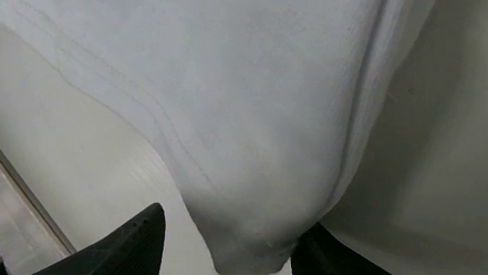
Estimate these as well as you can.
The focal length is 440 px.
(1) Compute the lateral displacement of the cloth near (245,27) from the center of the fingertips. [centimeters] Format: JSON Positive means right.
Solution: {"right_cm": 0.6}
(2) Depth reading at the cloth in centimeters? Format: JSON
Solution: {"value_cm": 11.7}
